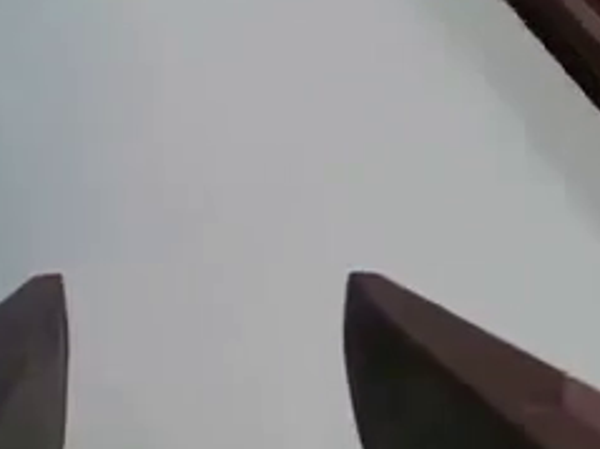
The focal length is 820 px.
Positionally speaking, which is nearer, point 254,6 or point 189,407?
point 189,407

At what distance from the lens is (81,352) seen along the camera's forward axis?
237mm

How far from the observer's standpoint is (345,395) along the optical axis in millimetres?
246

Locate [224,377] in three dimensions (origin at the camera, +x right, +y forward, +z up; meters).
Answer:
(-0.023, 0.241, -0.045)

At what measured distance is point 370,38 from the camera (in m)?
0.297

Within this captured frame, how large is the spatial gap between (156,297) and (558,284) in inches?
4.80

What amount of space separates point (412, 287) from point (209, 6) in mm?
122

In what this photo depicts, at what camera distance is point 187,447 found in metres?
0.232

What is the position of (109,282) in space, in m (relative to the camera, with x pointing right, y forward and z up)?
(-0.059, 0.246, -0.018)

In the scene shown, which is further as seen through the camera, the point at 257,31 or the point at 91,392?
the point at 257,31

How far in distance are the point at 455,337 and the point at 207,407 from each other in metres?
0.158

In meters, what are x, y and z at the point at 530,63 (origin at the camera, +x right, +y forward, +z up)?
(0.077, 0.302, 0.056)

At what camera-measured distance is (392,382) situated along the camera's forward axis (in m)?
0.095

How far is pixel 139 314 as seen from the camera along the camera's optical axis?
24.4 cm

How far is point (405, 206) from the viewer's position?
0.894ft

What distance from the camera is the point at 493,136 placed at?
28.8cm

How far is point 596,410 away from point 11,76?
0.239 m

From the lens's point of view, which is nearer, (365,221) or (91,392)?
(91,392)

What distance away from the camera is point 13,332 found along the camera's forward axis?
83 mm
